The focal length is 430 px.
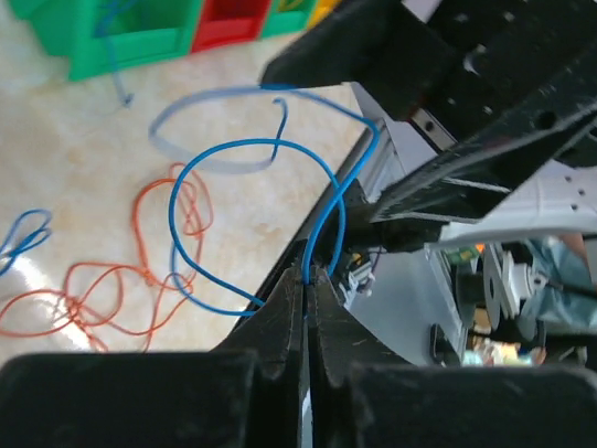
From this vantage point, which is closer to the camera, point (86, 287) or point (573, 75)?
point (573, 75)

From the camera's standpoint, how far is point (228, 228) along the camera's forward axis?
1.445ft

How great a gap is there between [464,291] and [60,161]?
3.161 ft

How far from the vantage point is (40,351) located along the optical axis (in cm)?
27.7

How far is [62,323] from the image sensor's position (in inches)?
11.46

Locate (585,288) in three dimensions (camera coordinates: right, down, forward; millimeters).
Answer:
(974, 219, 1437)

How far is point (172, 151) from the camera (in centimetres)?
39.5

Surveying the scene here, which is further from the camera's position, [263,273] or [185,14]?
[263,273]

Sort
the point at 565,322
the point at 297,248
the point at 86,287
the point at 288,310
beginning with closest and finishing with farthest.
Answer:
the point at 288,310, the point at 86,287, the point at 297,248, the point at 565,322

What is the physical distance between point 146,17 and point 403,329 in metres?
0.608

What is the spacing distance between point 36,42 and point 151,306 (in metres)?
0.213

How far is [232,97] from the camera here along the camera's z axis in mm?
477

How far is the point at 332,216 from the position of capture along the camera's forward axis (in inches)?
23.48

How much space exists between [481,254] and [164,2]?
90.7 cm

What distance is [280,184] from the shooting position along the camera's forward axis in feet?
1.731

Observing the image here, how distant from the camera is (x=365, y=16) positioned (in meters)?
0.215

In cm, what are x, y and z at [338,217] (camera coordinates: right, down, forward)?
(5.5, -0.8, 59.4)

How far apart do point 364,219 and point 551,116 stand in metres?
0.412

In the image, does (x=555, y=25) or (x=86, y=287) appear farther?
(x=86, y=287)

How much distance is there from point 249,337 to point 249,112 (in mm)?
442

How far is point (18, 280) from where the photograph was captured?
27.4 cm

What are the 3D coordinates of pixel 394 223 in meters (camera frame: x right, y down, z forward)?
(0.119, -0.001, 0.535)

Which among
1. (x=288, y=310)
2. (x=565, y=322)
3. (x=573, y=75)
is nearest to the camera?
(x=288, y=310)
